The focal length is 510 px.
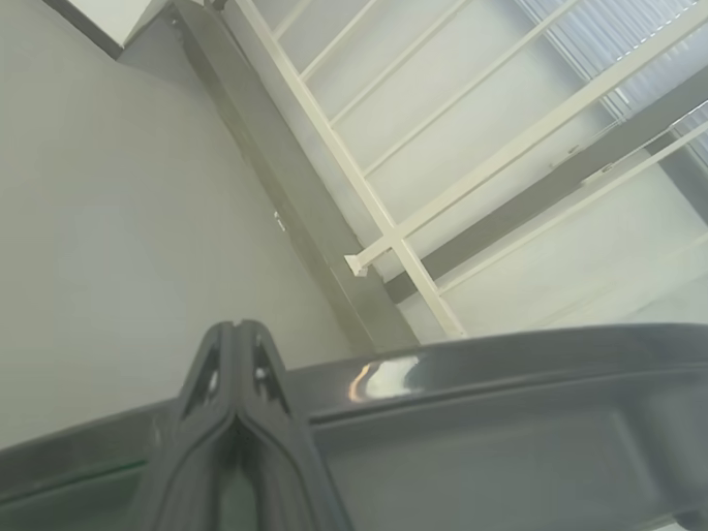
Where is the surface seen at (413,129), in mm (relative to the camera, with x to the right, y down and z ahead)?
(131, -305, 1164)

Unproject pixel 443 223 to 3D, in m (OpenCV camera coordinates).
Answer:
(0.193, -0.093, 1.173)

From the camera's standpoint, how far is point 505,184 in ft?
3.638

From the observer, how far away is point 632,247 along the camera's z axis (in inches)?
40.74

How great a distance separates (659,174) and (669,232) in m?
0.107

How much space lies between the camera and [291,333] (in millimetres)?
1046

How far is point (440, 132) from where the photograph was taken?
45.20 inches

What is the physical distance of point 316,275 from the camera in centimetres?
118.8

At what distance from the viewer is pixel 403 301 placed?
1.211 meters

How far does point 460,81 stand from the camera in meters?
1.114

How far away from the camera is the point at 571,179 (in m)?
1.061

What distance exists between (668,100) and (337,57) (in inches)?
26.30

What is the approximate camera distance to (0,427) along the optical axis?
21.58 inches

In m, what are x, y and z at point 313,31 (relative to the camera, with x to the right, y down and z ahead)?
(-0.098, -0.588, 1.243)
